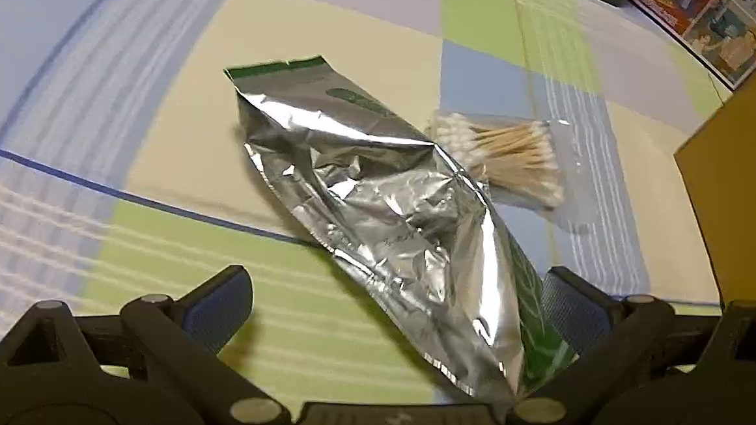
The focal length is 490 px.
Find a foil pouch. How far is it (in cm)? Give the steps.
Location: (394, 209)
Edges: (341, 267), (457, 163)
Apparent size = √((457 - 341)² + (267 - 163)²) = 156 px
Actual size ≈ 6.2 cm
Depth = focal length × actual size / apparent size = 490 × 6.2 / 156 = 19.5 cm
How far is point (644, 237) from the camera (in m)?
0.284
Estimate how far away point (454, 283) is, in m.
0.178
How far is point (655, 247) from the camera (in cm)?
28.3
